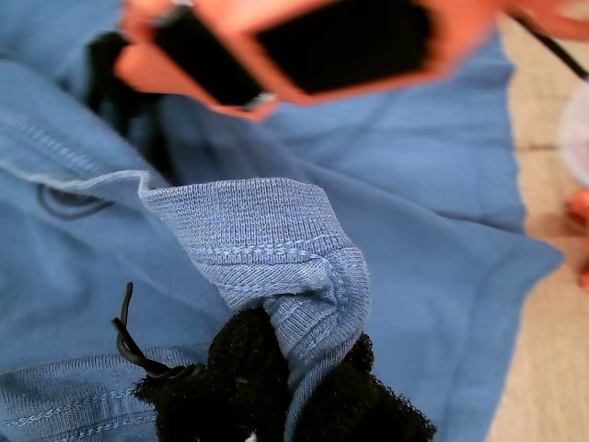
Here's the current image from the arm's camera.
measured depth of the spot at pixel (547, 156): 241 mm
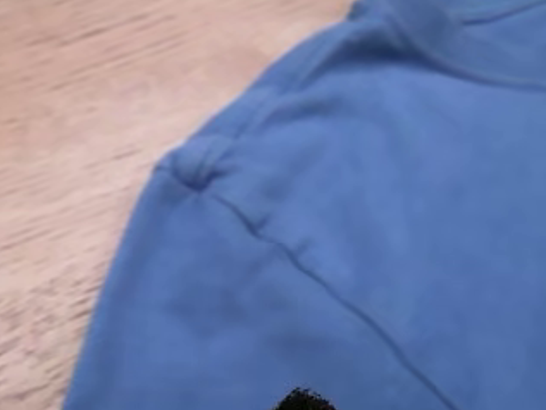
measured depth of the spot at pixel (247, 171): 202 mm
